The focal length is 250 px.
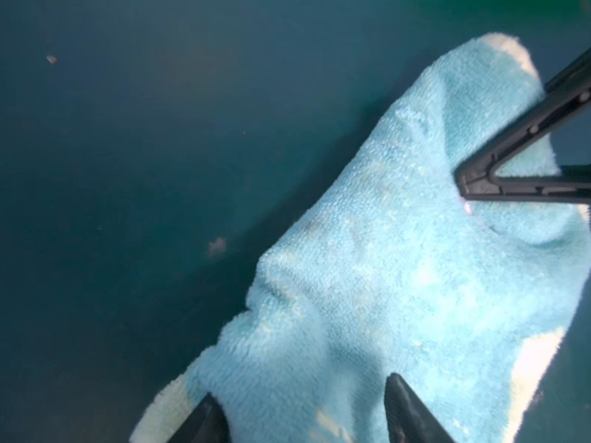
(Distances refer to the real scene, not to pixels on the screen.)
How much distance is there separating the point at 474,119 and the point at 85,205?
15.5 centimetres

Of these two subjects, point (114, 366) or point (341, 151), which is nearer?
point (114, 366)

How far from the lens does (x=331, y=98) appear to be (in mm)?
122

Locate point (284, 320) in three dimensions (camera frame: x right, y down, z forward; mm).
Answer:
(-4, 31, 83)

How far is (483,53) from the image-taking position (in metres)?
0.105

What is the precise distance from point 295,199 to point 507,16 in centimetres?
17.7

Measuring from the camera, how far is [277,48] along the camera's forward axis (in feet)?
0.392

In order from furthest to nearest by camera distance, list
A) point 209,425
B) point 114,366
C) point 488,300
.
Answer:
point 488,300 > point 114,366 > point 209,425

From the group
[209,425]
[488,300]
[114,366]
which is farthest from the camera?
[488,300]

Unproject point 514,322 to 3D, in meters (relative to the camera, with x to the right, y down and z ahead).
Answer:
(0.104, 0.045, 0.112)

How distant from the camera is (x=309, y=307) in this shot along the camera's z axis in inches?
3.52

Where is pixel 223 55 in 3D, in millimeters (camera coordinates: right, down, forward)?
(-30, -66, 113)

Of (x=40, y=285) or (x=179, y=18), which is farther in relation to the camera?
(x=179, y=18)

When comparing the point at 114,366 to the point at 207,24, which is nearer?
the point at 114,366

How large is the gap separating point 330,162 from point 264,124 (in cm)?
3.3

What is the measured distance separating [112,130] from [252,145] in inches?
2.01

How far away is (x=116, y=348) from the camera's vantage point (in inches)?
3.54

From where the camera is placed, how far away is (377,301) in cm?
9.9

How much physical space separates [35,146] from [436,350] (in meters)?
0.173

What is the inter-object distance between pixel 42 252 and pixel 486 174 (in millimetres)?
171

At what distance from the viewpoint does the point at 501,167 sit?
0.105 m

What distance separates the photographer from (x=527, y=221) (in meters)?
0.110

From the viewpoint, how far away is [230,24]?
0.116 meters
